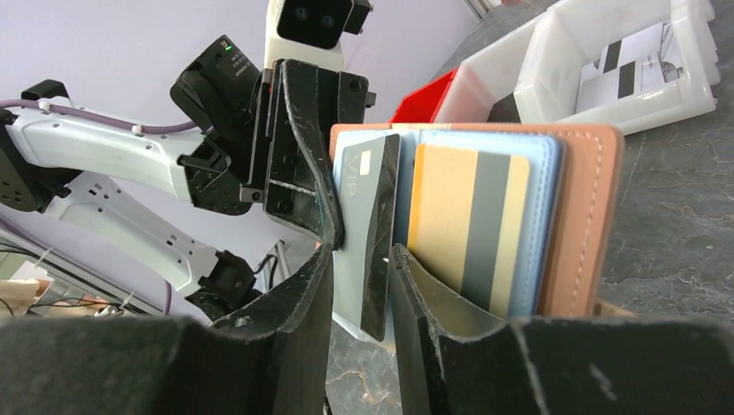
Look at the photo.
Input: In this picture, how far from the camera is point (565, 197)? Tell me briefly.
Output: I'd say 9.9 centimeters.
Input: At what distance from the camera does point (524, 245) appear? Tell me briefly.
Output: The depth is 10.5 centimeters.
Input: Work out how far point (99, 165) is from the camera's viewpoint. Tell me briefly.
Output: Close to 37.5 centimeters.
